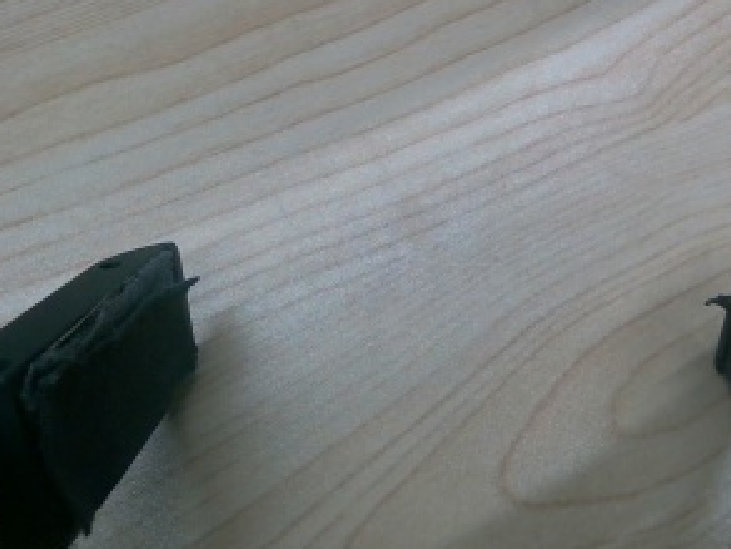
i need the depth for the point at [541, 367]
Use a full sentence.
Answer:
Judging by eye, the point at [541, 367] is 99 millimetres from the camera.
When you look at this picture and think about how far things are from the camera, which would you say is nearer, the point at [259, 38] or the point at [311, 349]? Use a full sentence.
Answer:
Of the point at [311, 349] and the point at [259, 38], the one nearer the lens is the point at [311, 349].
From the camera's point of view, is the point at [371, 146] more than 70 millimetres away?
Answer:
Yep
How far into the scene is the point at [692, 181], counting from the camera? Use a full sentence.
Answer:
From where the picture was taken, the point at [692, 181] is about 111 millimetres away.
